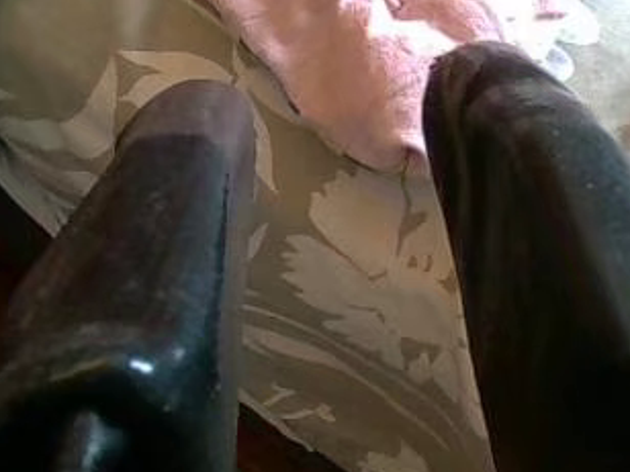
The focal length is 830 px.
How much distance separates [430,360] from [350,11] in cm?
12.8

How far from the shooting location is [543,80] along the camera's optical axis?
83 millimetres

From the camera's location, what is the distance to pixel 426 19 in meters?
0.252

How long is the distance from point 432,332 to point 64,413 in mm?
227

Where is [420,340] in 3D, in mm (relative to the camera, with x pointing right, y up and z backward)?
(38, -37, -294)

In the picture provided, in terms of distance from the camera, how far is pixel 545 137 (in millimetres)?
73

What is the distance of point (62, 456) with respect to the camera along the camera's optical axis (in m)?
0.070

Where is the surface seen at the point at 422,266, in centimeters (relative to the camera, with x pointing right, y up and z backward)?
(3.7, -1.0, -28.0)

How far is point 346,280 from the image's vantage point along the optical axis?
0.980 feet

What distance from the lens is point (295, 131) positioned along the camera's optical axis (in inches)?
11.23

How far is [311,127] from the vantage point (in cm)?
27.6

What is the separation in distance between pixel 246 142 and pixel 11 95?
0.289m

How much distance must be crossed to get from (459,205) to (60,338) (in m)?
0.043

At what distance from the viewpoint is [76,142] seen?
1.108ft

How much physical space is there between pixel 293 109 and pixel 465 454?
162mm

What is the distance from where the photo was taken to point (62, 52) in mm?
320

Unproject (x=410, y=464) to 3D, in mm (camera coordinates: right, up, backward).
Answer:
(45, -110, -394)
